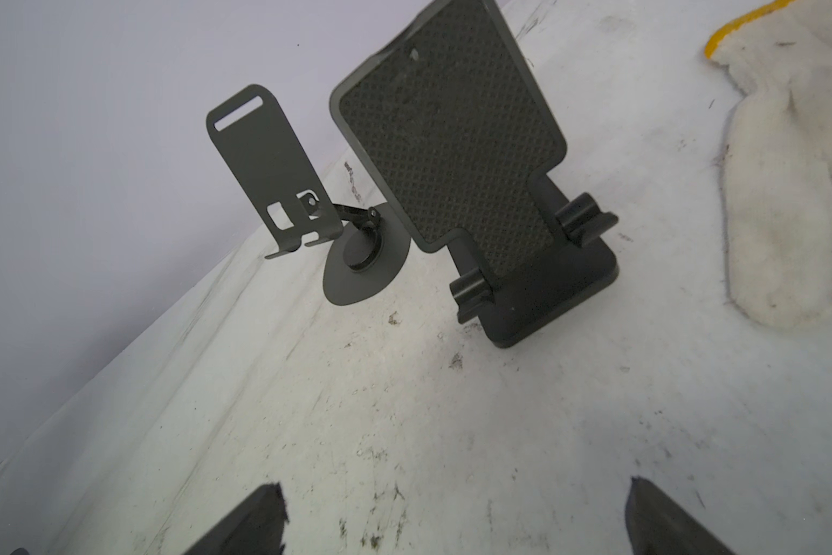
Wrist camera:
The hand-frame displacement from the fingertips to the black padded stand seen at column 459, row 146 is 0.2 inches to the right, 2.8 inches up and 3.3 inches forward.
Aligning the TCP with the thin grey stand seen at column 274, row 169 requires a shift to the left.
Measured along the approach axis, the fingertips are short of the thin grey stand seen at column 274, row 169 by 6.2 inches.
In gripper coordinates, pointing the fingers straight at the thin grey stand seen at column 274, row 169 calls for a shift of 3.9 inches to the left and 2.0 inches up.
